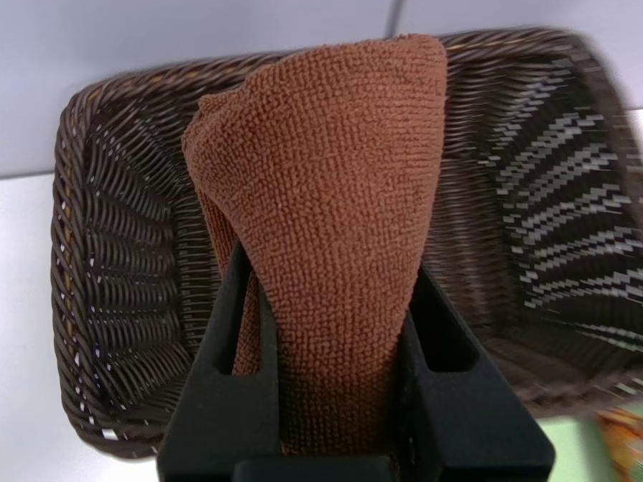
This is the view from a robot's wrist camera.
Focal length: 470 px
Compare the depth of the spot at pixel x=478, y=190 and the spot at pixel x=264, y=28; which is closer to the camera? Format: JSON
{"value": "spot at pixel x=264, y=28"}
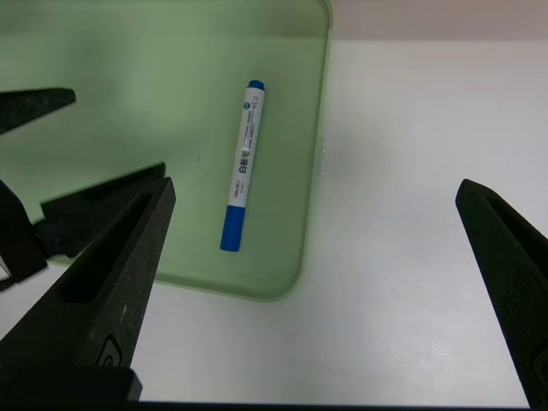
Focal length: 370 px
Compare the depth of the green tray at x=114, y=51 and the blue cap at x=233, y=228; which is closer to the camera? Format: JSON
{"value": "blue cap"}
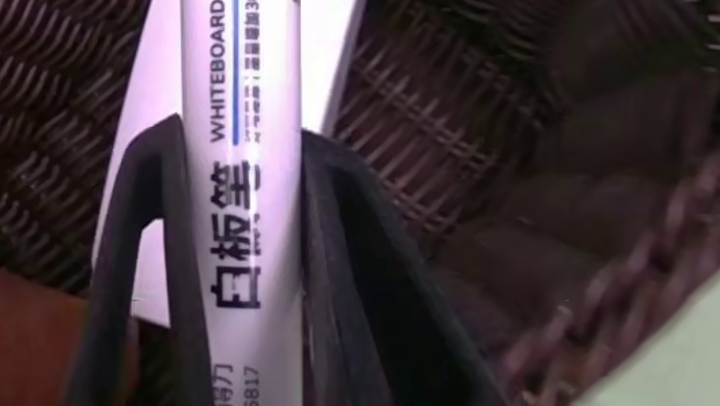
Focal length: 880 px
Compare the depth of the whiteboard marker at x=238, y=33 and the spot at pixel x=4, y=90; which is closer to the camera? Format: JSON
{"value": "whiteboard marker at x=238, y=33"}
